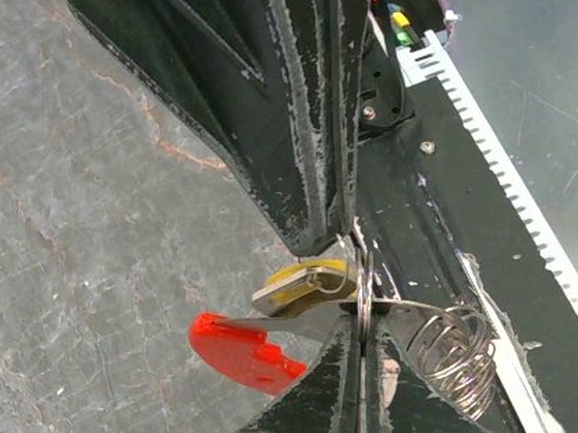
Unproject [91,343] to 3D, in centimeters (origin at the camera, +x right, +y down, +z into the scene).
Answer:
(-13.7, 9.0, 44.0)

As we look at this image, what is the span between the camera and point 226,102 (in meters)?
0.13

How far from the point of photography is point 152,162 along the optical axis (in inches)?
19.97

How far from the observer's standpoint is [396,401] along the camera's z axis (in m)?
0.09

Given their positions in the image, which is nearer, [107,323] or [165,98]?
[165,98]

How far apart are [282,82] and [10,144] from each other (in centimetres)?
48.9

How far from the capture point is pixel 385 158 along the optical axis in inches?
18.12

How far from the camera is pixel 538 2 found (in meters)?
0.50

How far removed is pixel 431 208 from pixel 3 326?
1.057 ft

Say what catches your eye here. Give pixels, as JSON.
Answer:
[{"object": "wire coil", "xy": [461, 359]}, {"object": "keyring", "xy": [366, 294]}, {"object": "red tag", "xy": [243, 344]}, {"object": "yellow key", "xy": [304, 284]}]

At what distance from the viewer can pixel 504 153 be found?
440mm

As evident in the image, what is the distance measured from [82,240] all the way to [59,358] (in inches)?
3.65

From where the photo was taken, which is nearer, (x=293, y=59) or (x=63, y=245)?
(x=293, y=59)

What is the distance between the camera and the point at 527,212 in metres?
0.41

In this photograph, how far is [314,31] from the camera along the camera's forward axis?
0.11m

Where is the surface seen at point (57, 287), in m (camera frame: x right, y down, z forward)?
(-0.168, 0.053, 0.469)

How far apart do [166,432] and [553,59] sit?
40.5 cm

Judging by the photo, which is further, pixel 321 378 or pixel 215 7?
pixel 215 7
